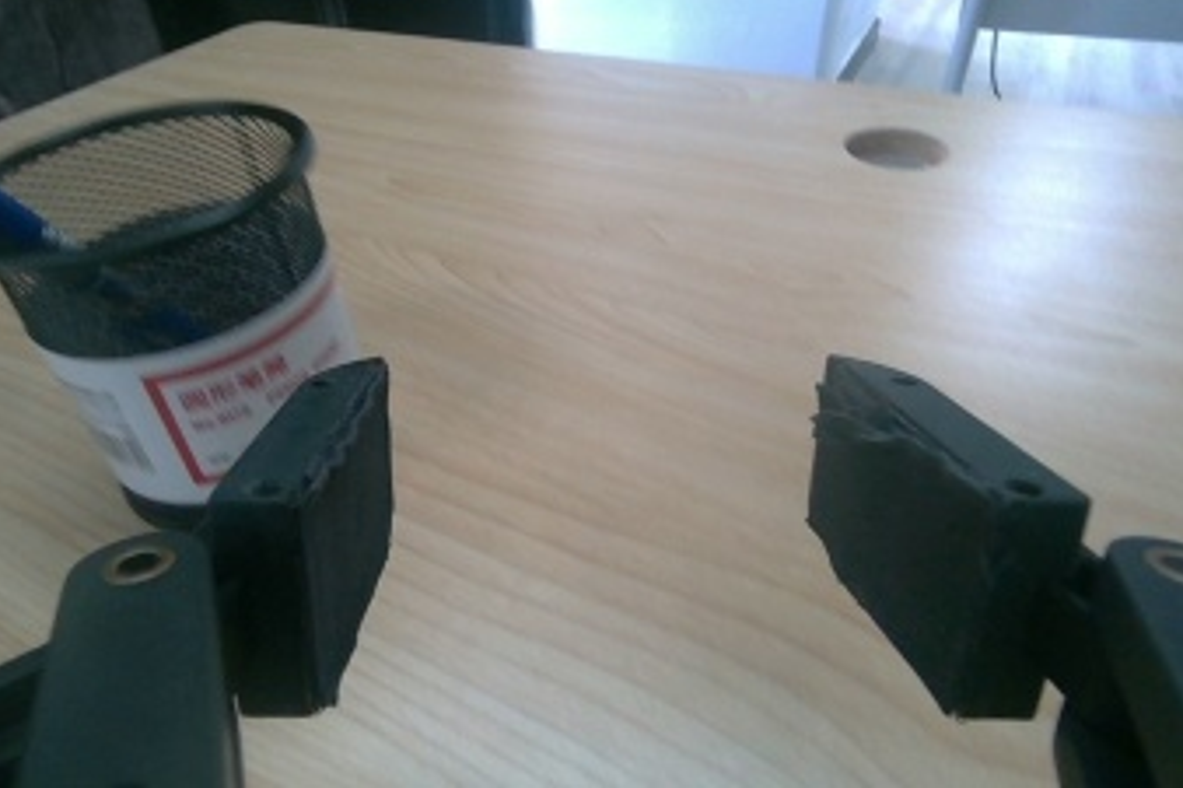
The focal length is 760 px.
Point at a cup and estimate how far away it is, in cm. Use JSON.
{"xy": [180, 306], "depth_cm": 17.8}
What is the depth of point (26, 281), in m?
0.169
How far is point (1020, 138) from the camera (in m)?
0.385
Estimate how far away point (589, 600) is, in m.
0.199
